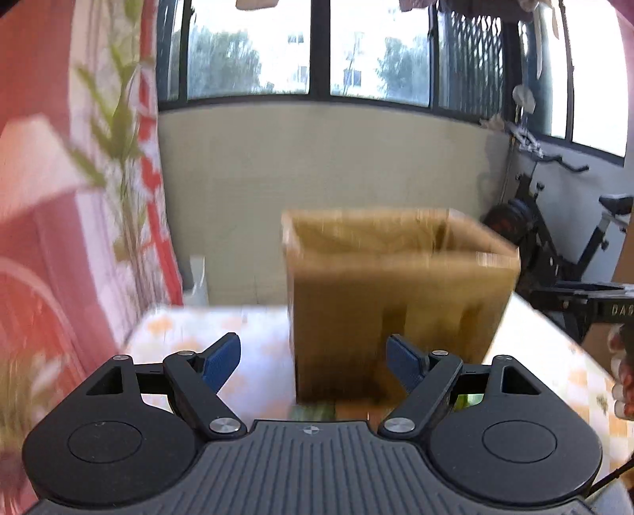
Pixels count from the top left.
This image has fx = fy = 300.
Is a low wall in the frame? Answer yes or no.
Yes
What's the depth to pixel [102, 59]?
0.35 m
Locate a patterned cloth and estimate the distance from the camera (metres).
[246, 329], 0.54 m
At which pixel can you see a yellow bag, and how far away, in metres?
Can't see any yellow bag
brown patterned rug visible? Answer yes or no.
No
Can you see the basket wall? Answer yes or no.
No
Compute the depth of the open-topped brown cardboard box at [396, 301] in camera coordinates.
0.31 m
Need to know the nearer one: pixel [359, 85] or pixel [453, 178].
Pixel [359, 85]
